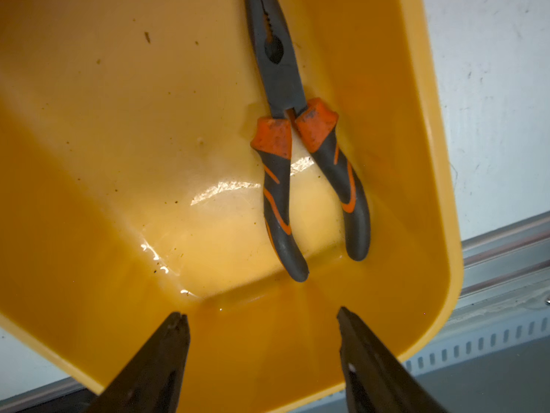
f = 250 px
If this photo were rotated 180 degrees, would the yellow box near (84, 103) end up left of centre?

no

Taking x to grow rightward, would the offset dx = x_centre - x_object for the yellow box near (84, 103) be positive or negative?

positive

